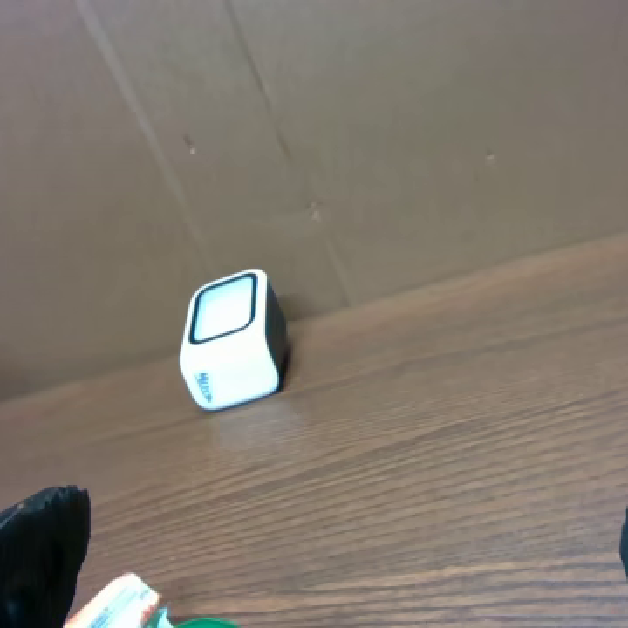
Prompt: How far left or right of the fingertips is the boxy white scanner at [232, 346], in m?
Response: 0.115 m left

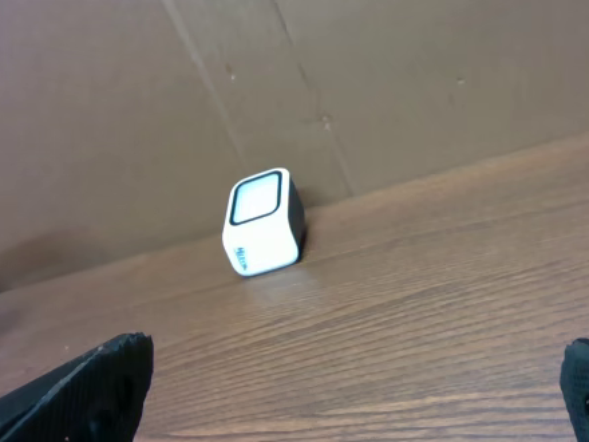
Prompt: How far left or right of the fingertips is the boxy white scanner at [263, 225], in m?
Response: 0.115 m left

